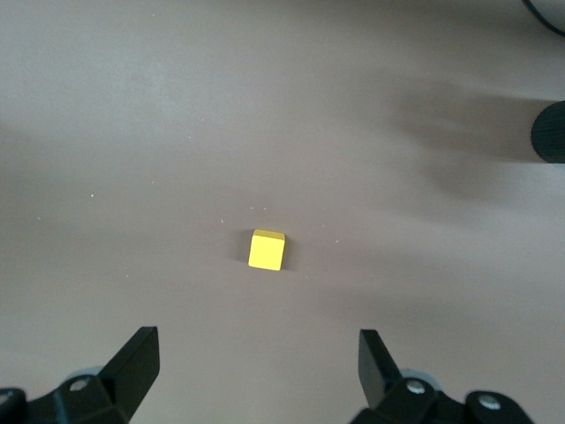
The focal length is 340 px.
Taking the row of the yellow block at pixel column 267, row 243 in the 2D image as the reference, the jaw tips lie below it.
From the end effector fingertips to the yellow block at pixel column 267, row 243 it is 35.9 cm.
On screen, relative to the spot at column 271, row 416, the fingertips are higher.
